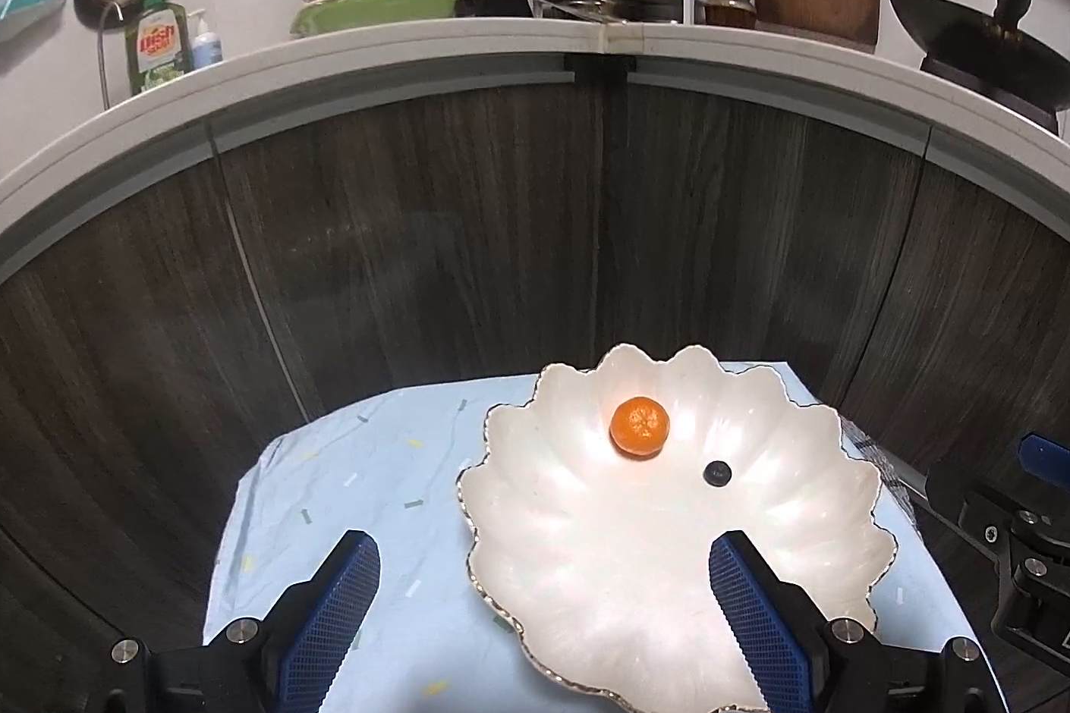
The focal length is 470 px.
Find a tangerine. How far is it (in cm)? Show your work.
Location: (639, 428)
Edges: (629, 458), (649, 398)
Size in the image = sqrt((649 - 629)**2 + (458 - 398)**2) = 63 px
Real size ~ 4.9 cm
Depth = focal length * real size / size in the image = 470 * 4.9 / 63 = 36.6 cm
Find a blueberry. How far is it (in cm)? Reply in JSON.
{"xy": [717, 473], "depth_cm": 34.2}
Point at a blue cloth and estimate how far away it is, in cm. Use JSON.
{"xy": [338, 501], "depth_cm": 34.4}
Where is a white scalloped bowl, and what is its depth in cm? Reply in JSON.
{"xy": [626, 577], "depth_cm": 29.4}
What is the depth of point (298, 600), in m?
0.08
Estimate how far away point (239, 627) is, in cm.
6.7
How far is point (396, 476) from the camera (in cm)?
36.6
